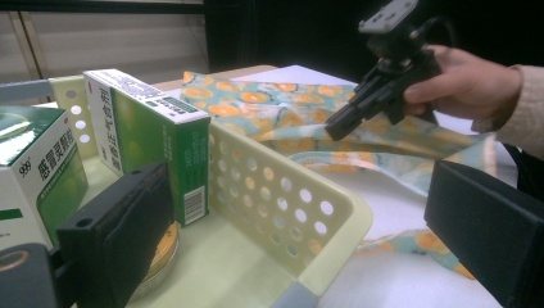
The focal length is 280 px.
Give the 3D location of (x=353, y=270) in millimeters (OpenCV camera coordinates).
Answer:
(61, 87, 208)

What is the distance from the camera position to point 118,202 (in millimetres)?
67

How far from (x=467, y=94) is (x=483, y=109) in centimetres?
3.6

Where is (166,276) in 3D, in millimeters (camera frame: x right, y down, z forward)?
(-70, 81, 184)

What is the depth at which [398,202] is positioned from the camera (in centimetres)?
28.0

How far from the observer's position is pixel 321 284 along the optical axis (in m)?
0.103

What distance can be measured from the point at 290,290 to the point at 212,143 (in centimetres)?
13.9

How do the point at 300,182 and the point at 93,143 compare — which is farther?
the point at 93,143

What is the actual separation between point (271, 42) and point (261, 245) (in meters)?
1.449

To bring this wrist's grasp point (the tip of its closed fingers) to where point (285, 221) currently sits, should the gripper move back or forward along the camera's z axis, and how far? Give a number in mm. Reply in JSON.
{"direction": "forward", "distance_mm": 74}

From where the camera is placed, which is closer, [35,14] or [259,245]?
[259,245]

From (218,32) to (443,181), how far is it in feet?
5.530

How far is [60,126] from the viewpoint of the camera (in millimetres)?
206

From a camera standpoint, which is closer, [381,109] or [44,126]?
[44,126]

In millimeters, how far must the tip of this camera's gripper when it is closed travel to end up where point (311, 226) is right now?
72

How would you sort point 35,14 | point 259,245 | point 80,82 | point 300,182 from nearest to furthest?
point 300,182
point 259,245
point 80,82
point 35,14

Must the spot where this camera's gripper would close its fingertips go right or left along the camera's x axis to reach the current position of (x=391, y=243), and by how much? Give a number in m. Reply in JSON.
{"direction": "right", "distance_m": 0.091}

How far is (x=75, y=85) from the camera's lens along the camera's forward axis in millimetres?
264

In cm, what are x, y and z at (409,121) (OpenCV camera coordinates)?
(16.0, -3.8, 32.4)

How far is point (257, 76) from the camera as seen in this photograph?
61.0cm

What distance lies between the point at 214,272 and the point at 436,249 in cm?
17.8

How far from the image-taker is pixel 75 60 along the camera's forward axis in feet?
4.227

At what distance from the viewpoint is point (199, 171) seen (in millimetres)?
211

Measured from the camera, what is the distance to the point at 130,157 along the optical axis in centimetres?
23.9

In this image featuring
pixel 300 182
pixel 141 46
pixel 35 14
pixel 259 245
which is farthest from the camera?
pixel 141 46

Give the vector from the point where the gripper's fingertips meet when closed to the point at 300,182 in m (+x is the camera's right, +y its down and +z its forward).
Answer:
(0.008, 0.010, 0.055)

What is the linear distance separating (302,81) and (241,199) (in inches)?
17.60
